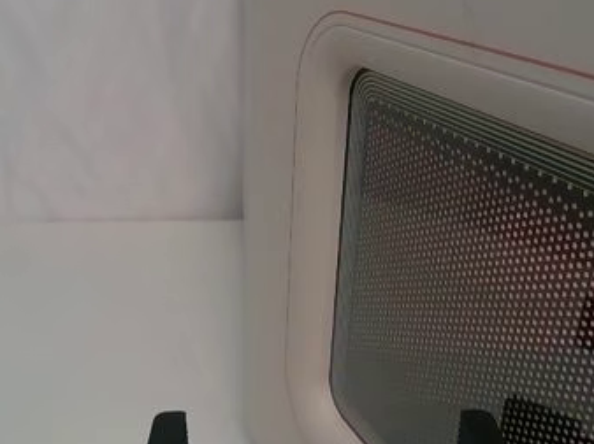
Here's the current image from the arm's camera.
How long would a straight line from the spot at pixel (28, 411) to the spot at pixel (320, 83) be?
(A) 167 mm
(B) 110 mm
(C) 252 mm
(C)

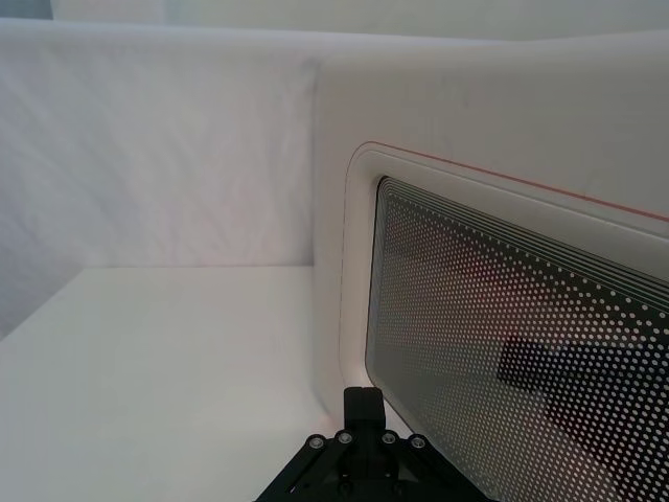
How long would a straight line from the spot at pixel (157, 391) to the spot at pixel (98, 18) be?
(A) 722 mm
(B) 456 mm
(B)

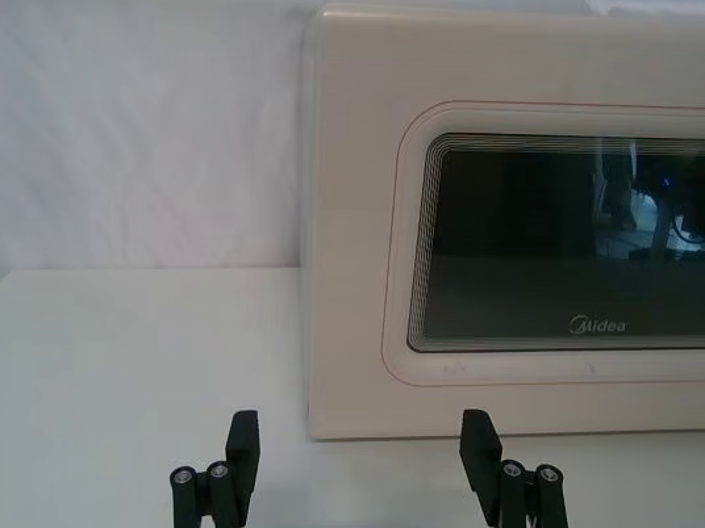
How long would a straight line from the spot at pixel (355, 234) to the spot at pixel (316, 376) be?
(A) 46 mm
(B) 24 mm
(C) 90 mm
(C)

